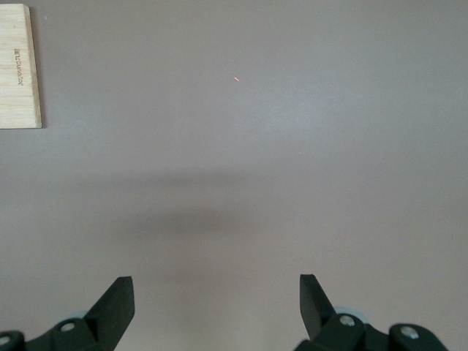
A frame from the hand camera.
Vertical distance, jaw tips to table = 43 cm
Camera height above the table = 58 cm
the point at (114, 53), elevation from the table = 0 cm
